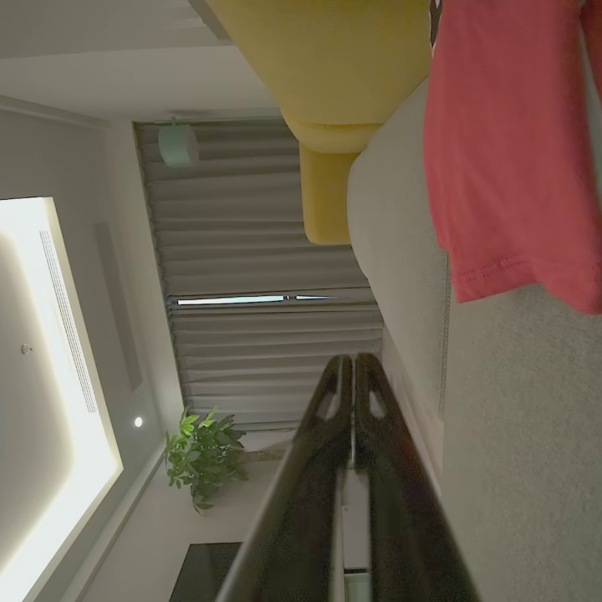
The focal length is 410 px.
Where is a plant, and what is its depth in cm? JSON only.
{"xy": [201, 454], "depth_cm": 333.7}
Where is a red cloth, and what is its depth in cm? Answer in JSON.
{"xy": [525, 235], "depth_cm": 17.1}
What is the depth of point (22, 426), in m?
2.61
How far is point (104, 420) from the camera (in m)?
3.31
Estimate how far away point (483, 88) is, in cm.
16.3
